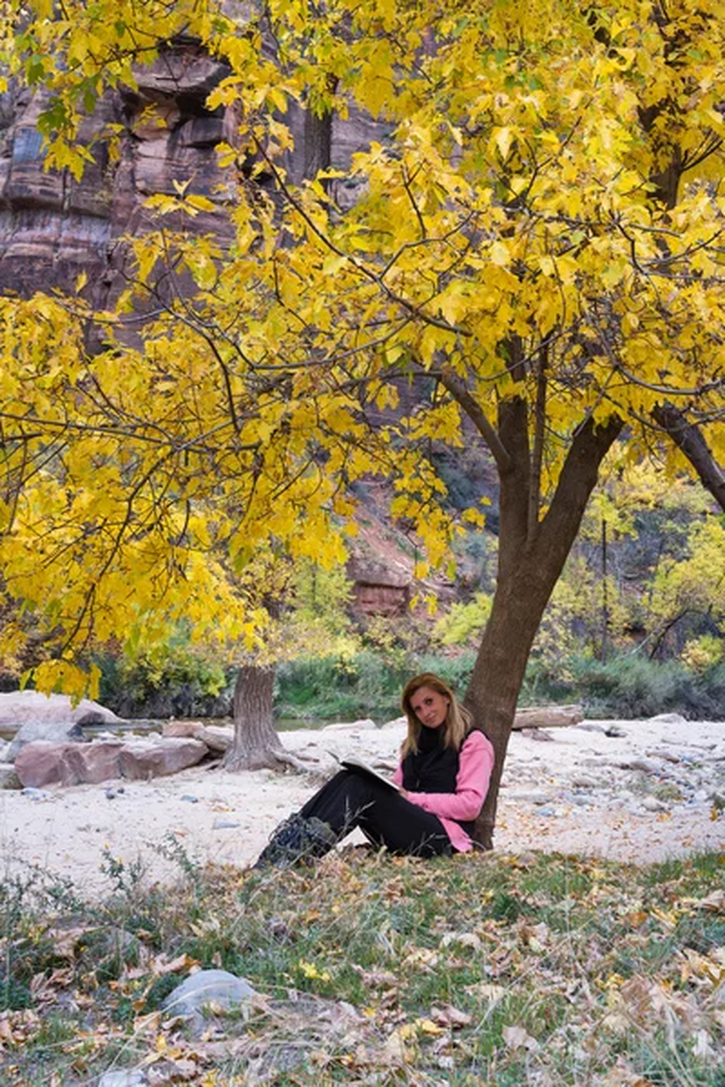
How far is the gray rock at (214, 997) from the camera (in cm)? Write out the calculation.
Endpoints: (162, 1008), (253, 989)
True size ≈ 24.0 cm
Size in the image = √((253 - 162)² + (1008 - 989)²) = 93 px
Focal length ≈ 1020 px
Depth = focal length × true size / size in the image = 1020 × 24.0 / 93 = 263.2 cm
